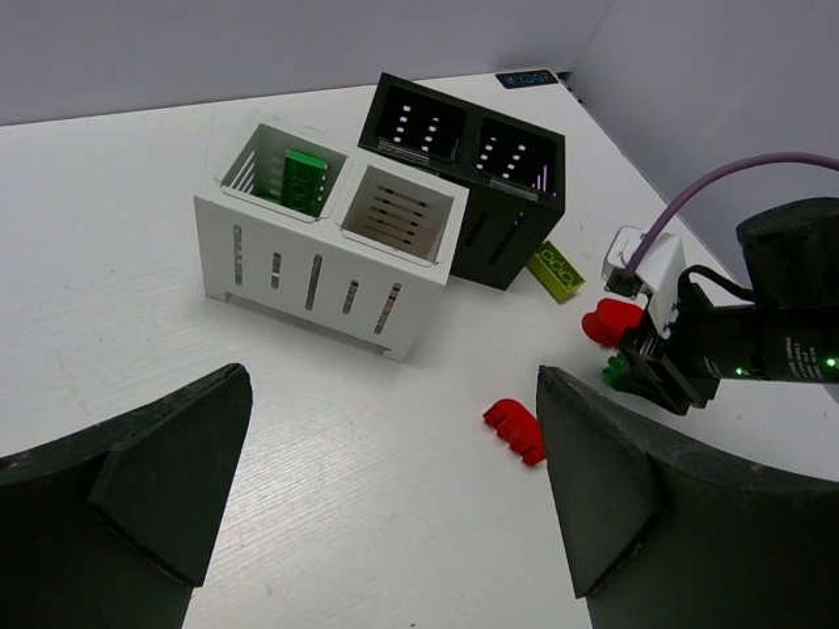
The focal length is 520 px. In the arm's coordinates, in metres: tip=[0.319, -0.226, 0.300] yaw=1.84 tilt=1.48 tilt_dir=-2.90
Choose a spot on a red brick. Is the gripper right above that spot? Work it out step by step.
Red brick: pixel (514, 430)
Going straight down, the gripper lands at: (296, 547)
Gap right in the picture ≈ 0.172 m
Gap up in the picture ≈ 0.099 m
Picture right, in the arm's axes = (cos(yaw), sin(yaw)) = (cos(1.84), sin(1.84)) = (-0.266, 0.964)
Picture up, in the arm's axes = (-sin(yaw), cos(yaw)) = (-0.964, -0.266)
Move = gap right × picture right + gap up × picture up = 0.172 × (-0.266, 0.964) + 0.099 × (-0.964, -0.266) = (-0.141, 0.139) m
Target = tip + move = (0.319, -0.226) + (-0.141, 0.139) = (0.178, -0.087) m
Distance to move = √((-0.141)² + 0.139²) = 0.198 m
Lined up (within 0.02 m)? 0.198 ≥ 0.02, so no
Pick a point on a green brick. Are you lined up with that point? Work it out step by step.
Green brick: pixel (304, 177)
Going straight down, the gripper lands at: (296, 547)
Gap right in the picture ≈ -0.036 m
Gap up in the picture ≈ 0.263 m
Picture right, in the arm's axes = (cos(yaw), sin(yaw)) = (cos(1.84), sin(1.84)) = (-0.266, 0.964)
Picture up, in the arm's axes = (-sin(yaw), cos(yaw)) = (-0.964, -0.266)
Move = gap right × picture right + gap up × picture up = -0.036 × (-0.266, 0.964) + 0.263 × (-0.964, -0.266) = (-0.244, -0.105) m
Target = tip + move = (0.319, -0.226) + (-0.244, -0.105) = (0.075, -0.331) m
Distance to move = √((-0.244)² + (-0.105)²) = 0.266 m
Lined up (within 0.02 m)? 0.266 ≥ 0.02, so no
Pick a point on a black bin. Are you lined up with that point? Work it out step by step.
Black bin: pixel (472, 157)
Going straight down, the gripper lands at: (296, 547)
Gap right in the picture ≈ 0.102 m
Gap up in the picture ≈ 0.300 m
Picture right, in the arm's axes = (cos(yaw), sin(yaw)) = (cos(1.84), sin(1.84)) = (-0.266, 0.964)
Picture up, in the arm's axes = (-sin(yaw), cos(yaw)) = (-0.964, -0.266)
Move = gap right × picture right + gap up × picture up = 0.102 × (-0.266, 0.964) + 0.300 × (-0.964, -0.266) = (-0.316, 0.019) m
Target = tip + move = (0.319, -0.226) + (-0.316, 0.019) = (0.003, -0.207) m
Distance to move = √((-0.316)² + 0.019²) = 0.317 m
Lined up (within 0.02 m)? 0.317 ≥ 0.02, so no
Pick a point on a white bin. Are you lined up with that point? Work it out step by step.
White bin: pixel (328, 269)
Going straight down, the gripper lands at: (296, 547)
Gap right in the picture ≈ -0.008 m (measured in the arm's xy plane; from this camera angle, the point appears right of the landing spot)
Gap up in the picture ≈ 0.179 m
Picture right, in the arm's axes = (cos(yaw), sin(yaw)) = (cos(1.84), sin(1.84)) = (-0.266, 0.964)
Picture up, in the arm's axes = (-sin(yaw), cos(yaw)) = (-0.964, -0.266)
Move = gap right × picture right + gap up × picture up = -0.008 × (-0.266, 0.964) + 0.179 × (-0.964, -0.266) = (-0.170, -0.055) m
Target = tip + move = (0.319, -0.226) + (-0.170, -0.055) = (0.149, -0.281) m
Distance to move = √((-0.170)² + (-0.055)²) = 0.179 m
Lined up (within 0.02 m)? 0.179 ≥ 0.02, so no
